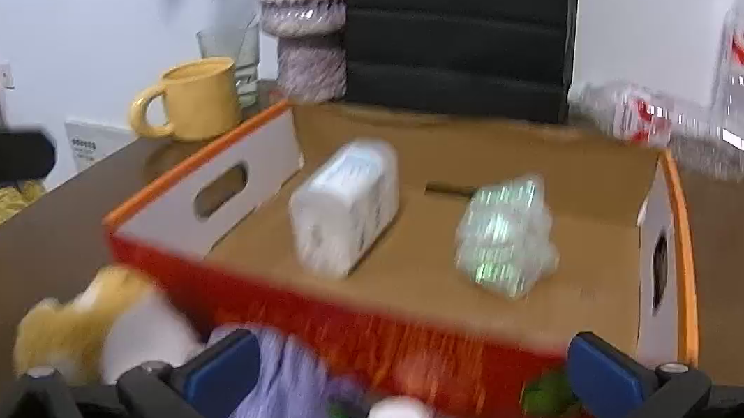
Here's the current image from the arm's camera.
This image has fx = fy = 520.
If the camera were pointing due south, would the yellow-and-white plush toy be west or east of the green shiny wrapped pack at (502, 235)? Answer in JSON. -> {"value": "east"}
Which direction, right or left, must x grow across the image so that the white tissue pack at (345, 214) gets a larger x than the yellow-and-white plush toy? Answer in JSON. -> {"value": "right"}
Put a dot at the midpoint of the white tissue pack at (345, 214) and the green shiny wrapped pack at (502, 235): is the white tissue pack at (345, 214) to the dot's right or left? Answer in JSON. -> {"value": "left"}
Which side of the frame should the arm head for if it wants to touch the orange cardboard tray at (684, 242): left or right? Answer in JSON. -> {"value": "right"}
